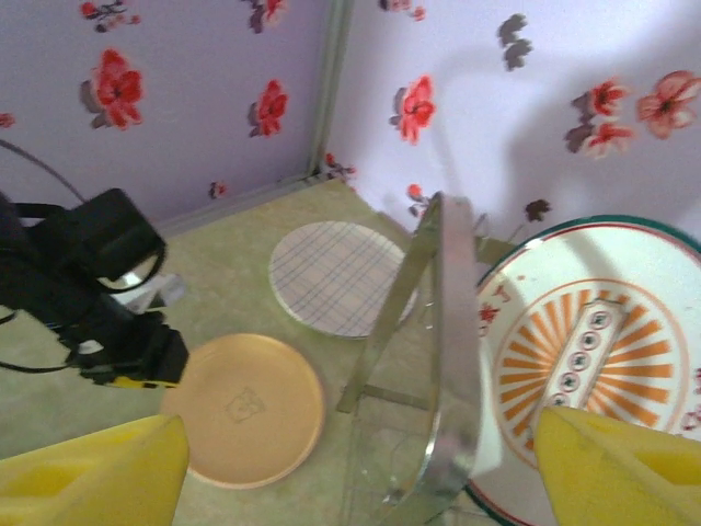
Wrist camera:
Of the spot at pixel (477, 433) and the sunburst plate at (593, 341), the lower depth value goes to the spot at pixel (477, 433).
The camera sees the spot at pixel (575, 419) at a depth of 8 centimeters.
Of the two, the spot at pixel (322, 418) and the frame bar at (449, 361), the one nearest the camera is the frame bar at (449, 361).
In the real scene, the sunburst plate at (593, 341) and the spot at pixel (575, 419) are separated by 18 centimeters, point to point.
